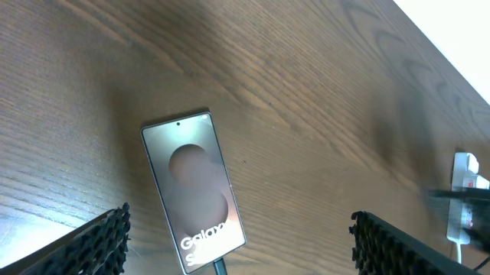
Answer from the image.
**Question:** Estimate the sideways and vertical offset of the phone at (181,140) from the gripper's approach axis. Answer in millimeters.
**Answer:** It's 69 millimeters left and 46 millimeters down in the gripper's frame.

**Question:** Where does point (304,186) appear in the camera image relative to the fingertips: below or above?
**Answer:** Point (304,186) appears above the fingertips in the camera image.

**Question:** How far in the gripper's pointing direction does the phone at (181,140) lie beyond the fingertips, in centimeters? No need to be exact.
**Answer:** About 16 centimeters along the axis.

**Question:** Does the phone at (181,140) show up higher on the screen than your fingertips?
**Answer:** Yes.

